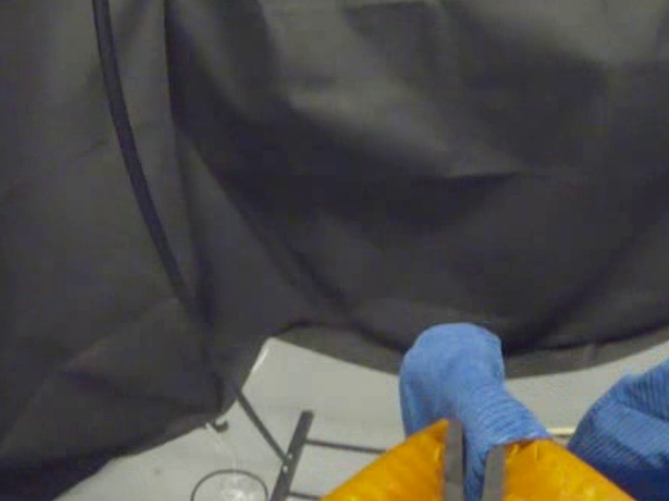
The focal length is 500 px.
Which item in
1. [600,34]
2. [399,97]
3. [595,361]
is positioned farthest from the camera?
[595,361]

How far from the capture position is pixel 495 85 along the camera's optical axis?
0.733 metres

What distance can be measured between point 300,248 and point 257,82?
1.321 ft

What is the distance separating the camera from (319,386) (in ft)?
3.583

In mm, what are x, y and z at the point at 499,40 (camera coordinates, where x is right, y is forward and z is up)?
(256, 692, 383)

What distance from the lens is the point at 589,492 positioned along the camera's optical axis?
92 millimetres

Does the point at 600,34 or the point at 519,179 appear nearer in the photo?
the point at 600,34

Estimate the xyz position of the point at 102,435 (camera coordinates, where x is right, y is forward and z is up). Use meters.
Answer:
(-0.568, 0.989, -0.505)

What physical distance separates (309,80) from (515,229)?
0.493 metres

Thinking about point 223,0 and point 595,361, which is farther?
point 595,361

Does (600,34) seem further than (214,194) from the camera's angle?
No

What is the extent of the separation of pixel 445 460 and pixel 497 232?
2.710ft

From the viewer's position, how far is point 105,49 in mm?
452

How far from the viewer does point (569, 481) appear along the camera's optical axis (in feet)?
0.323

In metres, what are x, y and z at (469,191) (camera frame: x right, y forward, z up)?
(0.243, 0.855, 0.119)

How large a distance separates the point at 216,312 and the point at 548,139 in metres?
0.831

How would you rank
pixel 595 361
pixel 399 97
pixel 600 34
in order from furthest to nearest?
pixel 595 361 > pixel 399 97 > pixel 600 34

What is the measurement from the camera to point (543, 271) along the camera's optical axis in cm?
90.6

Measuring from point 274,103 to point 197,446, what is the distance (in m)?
0.887

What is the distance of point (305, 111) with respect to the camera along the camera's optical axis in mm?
857

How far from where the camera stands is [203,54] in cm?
86.2

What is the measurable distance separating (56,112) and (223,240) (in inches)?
18.58

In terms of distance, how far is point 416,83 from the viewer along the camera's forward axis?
778 mm
